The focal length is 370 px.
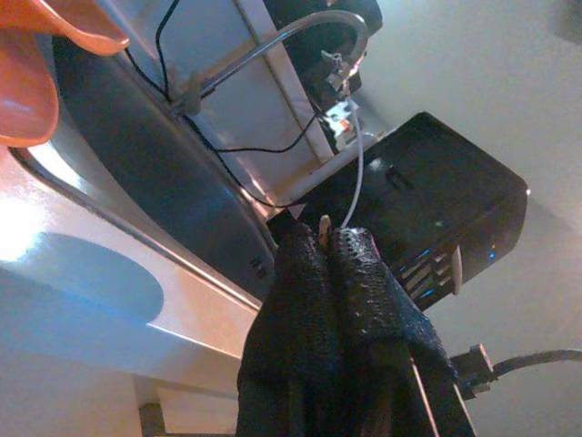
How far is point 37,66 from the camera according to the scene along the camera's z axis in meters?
0.197

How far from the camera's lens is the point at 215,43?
1.973ft

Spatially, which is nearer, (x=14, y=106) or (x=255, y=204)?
(x=14, y=106)

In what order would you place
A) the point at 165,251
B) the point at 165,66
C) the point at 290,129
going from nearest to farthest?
the point at 165,251, the point at 165,66, the point at 290,129

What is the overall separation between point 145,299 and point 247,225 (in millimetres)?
499

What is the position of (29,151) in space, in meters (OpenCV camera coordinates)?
(-0.125, -0.033, 0.174)

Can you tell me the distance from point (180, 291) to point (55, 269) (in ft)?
0.310

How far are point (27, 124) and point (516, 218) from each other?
2.544 feet

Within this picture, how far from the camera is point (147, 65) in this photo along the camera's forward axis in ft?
1.889

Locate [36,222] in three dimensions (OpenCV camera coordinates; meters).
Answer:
(-0.107, 0.001, 0.154)

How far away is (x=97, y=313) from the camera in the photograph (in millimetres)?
164

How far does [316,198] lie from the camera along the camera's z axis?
758 millimetres

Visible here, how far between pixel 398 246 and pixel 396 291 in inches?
24.68

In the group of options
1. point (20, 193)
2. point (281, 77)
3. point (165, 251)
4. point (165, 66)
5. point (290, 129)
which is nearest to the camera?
point (20, 193)

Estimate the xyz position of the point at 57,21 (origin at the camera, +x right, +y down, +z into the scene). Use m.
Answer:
(-0.083, -0.070, 0.129)

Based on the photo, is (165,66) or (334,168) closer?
(165,66)

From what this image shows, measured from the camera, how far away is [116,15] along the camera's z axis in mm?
525

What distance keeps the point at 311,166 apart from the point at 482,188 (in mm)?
380

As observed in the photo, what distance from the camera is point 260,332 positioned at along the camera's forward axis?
0.066 m

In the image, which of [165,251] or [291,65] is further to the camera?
[291,65]

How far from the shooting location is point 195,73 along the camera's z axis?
0.604 meters

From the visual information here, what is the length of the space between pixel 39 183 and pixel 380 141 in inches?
26.84

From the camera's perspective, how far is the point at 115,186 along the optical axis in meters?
0.243
